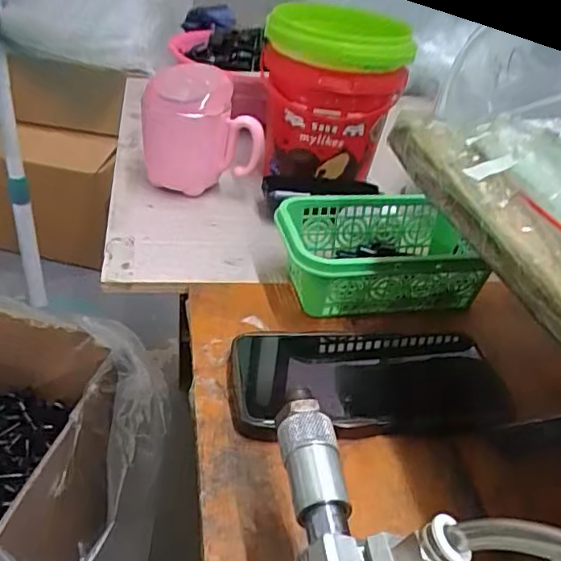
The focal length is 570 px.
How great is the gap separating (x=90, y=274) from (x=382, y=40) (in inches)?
47.89

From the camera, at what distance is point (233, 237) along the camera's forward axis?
48.9 cm

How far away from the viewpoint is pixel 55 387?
0.794 metres

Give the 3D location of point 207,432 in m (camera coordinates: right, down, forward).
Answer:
(-0.041, 0.085, 0.315)

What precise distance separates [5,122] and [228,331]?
83.7 centimetres

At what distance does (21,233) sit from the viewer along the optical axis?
1.180 meters

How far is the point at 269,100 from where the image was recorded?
614 millimetres

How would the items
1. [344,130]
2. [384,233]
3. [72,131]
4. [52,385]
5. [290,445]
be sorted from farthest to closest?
[72,131]
[52,385]
[344,130]
[384,233]
[290,445]

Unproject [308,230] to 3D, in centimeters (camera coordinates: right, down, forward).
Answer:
(2.2, -4.0, 45.4)

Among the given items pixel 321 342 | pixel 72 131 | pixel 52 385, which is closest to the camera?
pixel 321 342

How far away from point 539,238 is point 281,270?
231 millimetres

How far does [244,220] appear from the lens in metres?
0.510

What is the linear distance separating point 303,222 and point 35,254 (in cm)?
95.9

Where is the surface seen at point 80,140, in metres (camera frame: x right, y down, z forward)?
(-0.530, -0.370, 1.502)

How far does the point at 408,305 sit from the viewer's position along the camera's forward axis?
420 mm

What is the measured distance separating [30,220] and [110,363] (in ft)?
1.957

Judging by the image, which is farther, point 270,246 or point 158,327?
point 158,327

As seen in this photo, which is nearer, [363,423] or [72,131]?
[363,423]

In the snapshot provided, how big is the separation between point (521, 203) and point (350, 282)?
0.455 ft

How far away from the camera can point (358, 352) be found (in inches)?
16.71

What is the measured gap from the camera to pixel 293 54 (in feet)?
1.646

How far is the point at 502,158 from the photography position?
0.974ft
